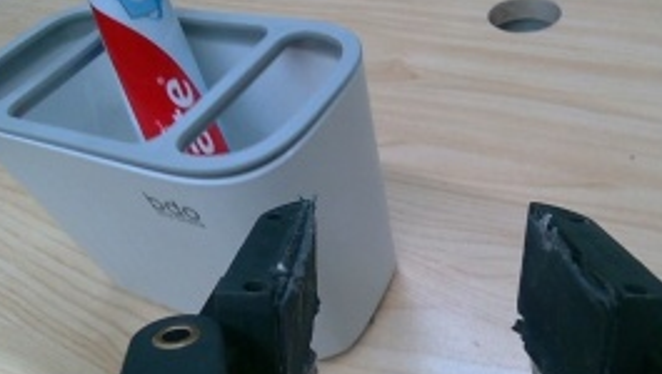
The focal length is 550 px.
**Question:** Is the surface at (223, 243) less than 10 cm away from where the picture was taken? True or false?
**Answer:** False

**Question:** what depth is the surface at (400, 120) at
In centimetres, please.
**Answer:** 32.4 cm

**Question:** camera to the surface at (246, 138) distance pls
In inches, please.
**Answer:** 8.5 in

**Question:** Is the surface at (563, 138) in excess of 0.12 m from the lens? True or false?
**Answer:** True

